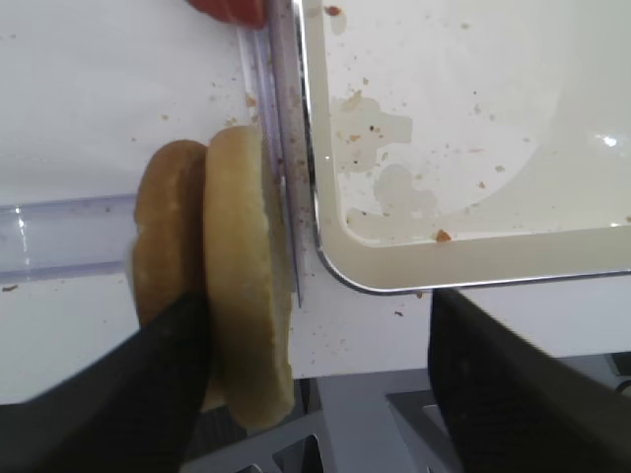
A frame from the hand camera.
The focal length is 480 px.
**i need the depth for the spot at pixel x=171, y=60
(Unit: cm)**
The spot at pixel x=171, y=60 sits about 18.5 cm away.

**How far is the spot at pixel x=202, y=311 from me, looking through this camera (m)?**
It's roughly 0.113 m from the lens.

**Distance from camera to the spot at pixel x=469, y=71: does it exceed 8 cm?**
yes

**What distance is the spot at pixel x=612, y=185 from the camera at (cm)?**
That's 21.0 cm.

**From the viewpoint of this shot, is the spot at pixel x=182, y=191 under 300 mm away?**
yes

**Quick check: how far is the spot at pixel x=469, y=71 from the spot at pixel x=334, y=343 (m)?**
It's about 0.138 m.

